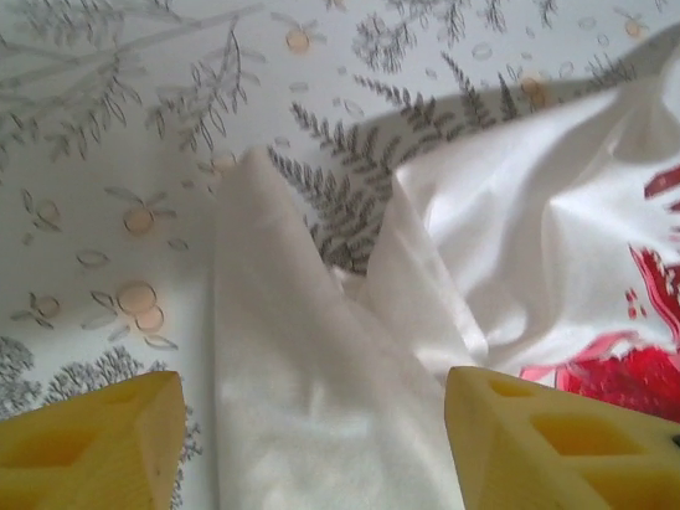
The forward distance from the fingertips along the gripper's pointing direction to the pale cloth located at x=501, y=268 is 3 inches.
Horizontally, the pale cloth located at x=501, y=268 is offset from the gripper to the right.
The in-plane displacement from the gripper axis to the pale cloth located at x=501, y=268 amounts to 3 inches to the right and 1 inch down.
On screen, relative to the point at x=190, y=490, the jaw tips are higher.
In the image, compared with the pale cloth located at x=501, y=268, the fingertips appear lower.
